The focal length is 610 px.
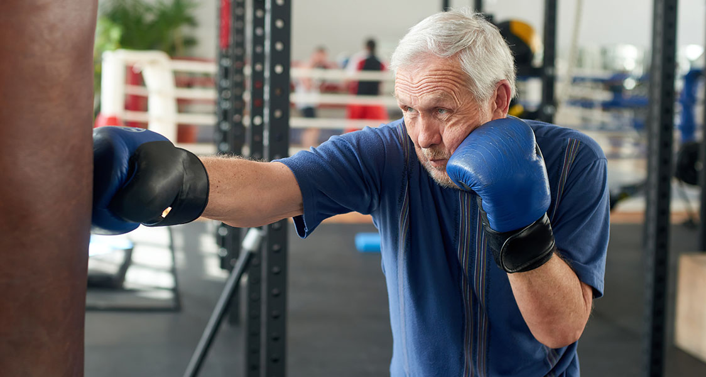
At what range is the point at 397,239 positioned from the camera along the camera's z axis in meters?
1.32

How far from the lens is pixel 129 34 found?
1111cm

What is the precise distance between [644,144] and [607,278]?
867 centimetres

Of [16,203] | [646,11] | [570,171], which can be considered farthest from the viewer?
[646,11]

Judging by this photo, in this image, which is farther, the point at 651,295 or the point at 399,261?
the point at 651,295

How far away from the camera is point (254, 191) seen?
1.18 metres

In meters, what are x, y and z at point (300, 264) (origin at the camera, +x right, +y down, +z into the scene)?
(-0.38, 0.55, 4.42)

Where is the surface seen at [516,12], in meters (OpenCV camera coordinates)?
(3.78, -4.07, 13.98)

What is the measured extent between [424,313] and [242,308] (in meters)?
2.41

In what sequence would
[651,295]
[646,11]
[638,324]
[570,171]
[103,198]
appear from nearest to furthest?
1. [103,198]
2. [570,171]
3. [651,295]
4. [638,324]
5. [646,11]

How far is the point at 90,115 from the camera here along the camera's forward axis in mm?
674

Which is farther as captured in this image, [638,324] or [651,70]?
[638,324]

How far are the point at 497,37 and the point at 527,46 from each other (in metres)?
2.38

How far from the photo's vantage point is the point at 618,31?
45.0 feet

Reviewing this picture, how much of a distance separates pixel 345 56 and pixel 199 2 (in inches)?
131

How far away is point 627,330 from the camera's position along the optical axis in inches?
127

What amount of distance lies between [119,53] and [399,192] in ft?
17.4

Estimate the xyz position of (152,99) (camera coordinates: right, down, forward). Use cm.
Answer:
(-208, -92, 628)

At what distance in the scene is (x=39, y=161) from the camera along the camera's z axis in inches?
24.0

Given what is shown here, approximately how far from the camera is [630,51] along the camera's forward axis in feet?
45.0

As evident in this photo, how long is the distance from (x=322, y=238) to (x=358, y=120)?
247 centimetres

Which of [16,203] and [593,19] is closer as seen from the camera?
[16,203]

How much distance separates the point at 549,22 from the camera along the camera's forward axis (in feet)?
10.8
